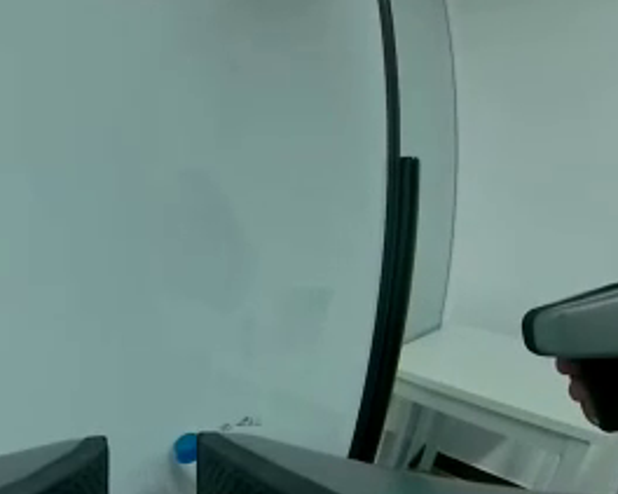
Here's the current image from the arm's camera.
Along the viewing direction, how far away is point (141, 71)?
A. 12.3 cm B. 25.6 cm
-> A
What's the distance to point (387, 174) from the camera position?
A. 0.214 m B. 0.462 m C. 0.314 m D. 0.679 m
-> C
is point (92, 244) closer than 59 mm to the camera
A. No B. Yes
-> A
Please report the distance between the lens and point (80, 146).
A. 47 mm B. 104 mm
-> B
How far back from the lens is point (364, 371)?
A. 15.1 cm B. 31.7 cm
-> B
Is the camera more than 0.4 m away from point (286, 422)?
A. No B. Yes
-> A
